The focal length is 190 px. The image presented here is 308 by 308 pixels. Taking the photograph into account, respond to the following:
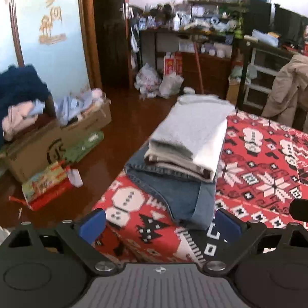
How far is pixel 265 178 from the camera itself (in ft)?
1.269

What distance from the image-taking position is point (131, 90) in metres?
2.126

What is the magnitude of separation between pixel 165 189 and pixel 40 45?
4.587 ft

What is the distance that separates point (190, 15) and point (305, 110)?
1452 millimetres

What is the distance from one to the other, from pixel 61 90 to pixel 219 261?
1639 millimetres

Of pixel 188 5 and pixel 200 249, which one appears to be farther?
pixel 188 5

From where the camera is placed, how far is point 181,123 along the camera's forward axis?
0.361 metres

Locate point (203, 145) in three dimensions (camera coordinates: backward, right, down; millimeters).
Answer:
(-342, 92, -16)

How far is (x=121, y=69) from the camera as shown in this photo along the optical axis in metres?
2.103

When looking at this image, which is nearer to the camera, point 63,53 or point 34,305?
point 34,305

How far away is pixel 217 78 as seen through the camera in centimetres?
165.9

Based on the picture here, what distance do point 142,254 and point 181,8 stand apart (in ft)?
7.384

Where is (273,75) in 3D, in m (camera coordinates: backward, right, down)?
(-1.475, 1.156, -0.804)

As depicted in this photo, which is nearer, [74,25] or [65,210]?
[65,210]

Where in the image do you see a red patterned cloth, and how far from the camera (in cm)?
[275, 173], 40.0 cm

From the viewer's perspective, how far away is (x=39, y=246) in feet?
0.197

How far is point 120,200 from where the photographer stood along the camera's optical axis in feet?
1.153

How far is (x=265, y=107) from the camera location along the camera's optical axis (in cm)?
118.8
